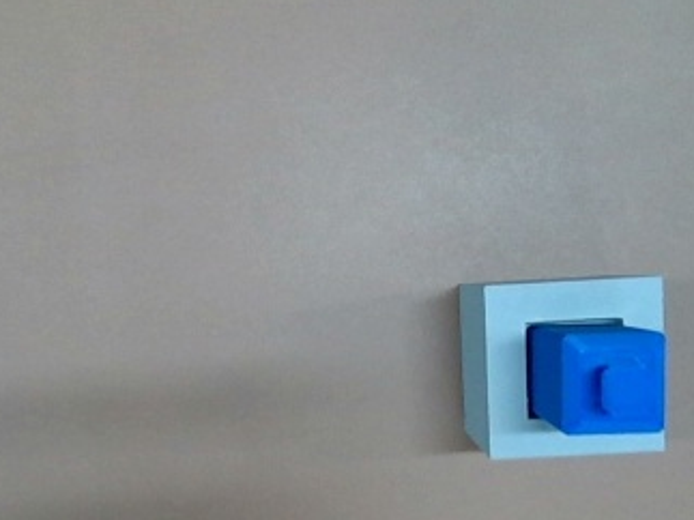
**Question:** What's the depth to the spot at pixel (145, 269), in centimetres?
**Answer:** 49.4 cm

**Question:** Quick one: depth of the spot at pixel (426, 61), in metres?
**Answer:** 0.502 m

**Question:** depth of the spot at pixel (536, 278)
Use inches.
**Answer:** 19.8 in

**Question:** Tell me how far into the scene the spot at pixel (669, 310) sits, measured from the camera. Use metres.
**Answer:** 0.505 m

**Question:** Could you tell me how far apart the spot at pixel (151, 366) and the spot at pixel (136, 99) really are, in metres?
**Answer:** 0.158 m

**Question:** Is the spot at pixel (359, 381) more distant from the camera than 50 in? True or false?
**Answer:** false

